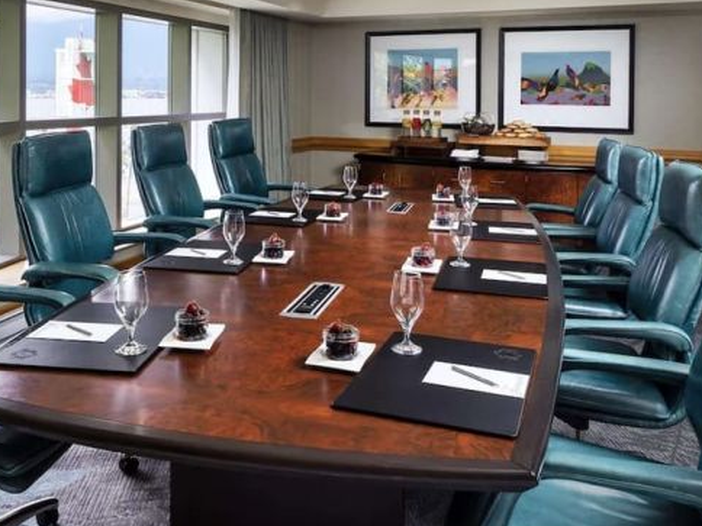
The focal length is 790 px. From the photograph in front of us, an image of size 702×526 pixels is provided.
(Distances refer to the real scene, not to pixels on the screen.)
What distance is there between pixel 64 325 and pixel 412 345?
2.38 ft

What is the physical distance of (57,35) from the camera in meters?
4.28

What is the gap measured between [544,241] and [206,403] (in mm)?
1840

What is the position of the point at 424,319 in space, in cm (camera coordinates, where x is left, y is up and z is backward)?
(-16, -13, -176)

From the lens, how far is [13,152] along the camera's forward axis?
8.37 ft

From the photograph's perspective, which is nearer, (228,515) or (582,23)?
(228,515)

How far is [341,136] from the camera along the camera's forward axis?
661cm

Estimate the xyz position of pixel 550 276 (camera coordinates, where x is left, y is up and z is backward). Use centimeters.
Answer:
(-55, -4, -223)

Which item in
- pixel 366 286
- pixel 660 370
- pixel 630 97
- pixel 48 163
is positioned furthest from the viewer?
pixel 630 97

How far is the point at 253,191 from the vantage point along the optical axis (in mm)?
4620

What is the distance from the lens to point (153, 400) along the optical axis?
49.1 inches

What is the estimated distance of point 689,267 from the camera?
84.7 inches

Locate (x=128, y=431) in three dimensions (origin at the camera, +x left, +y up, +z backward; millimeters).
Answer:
(324, -244, -1131)

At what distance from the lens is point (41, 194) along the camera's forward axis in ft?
8.58

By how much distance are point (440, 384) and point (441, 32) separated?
5222mm

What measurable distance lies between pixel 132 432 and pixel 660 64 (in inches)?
214

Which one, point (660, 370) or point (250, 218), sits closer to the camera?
point (660, 370)

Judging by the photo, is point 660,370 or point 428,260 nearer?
point 660,370

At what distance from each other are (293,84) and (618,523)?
536cm

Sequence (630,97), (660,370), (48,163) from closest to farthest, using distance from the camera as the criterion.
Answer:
(660,370), (48,163), (630,97)

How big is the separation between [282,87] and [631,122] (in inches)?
100

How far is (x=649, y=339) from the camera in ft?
6.50

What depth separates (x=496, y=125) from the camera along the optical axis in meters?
6.09
